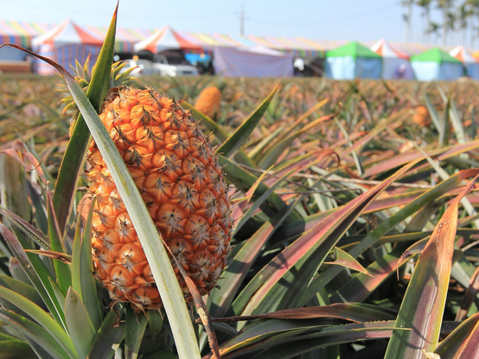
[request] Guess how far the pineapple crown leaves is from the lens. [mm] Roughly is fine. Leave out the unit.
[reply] 533
